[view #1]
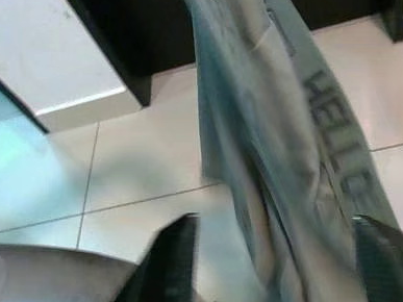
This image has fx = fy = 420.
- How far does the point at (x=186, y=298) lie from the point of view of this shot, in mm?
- 87 millimetres
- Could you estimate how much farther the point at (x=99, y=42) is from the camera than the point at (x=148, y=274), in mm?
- 1056 millimetres
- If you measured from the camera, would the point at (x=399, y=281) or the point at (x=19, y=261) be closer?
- the point at (x=399, y=281)
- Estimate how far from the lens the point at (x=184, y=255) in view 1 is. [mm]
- 94 millimetres
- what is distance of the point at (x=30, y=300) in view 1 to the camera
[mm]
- 335 millimetres
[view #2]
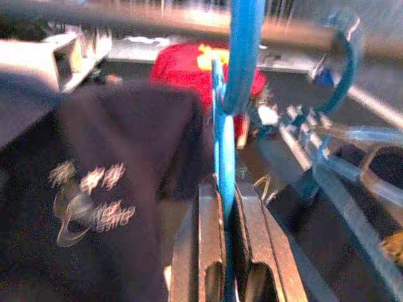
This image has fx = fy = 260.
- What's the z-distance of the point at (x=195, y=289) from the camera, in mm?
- 62 millimetres
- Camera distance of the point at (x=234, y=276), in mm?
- 78 millimetres
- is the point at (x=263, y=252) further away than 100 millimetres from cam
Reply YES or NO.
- NO
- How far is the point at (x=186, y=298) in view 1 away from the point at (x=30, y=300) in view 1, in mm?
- 293 millimetres
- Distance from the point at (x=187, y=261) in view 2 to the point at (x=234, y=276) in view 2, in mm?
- 20 millimetres
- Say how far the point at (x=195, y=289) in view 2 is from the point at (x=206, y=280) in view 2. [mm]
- 4 millimetres
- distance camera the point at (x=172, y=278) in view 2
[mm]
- 64 millimetres
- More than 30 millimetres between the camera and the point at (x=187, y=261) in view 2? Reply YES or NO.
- YES
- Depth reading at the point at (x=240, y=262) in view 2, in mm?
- 73 millimetres
